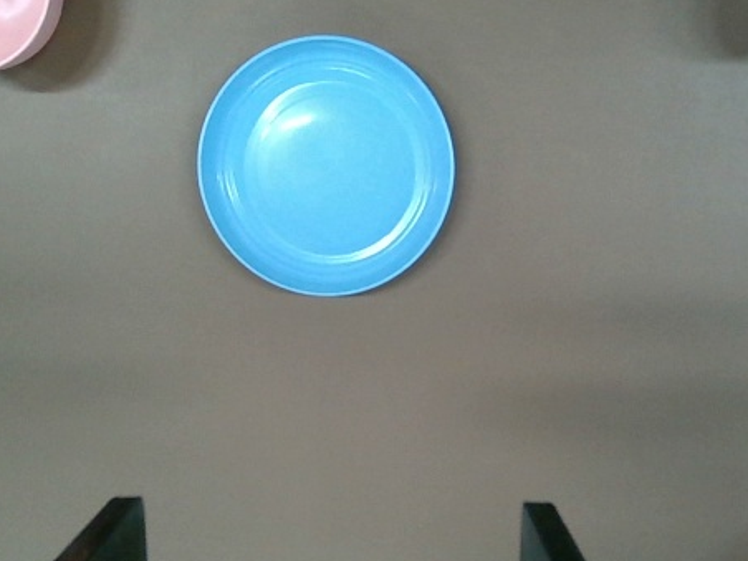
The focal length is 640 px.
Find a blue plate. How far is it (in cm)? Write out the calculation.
Position in the image: (328, 156)
Edge pixels: (326, 37), (326, 295)
Apparent span = 295 - 37 = 258 px
Real span ≈ 20.0 cm
Depth = focal length · real span / apparent span = 640 · 20.0 / 258 = 49.6 cm
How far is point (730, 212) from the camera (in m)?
0.511
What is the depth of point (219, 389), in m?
0.559
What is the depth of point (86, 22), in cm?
50.6
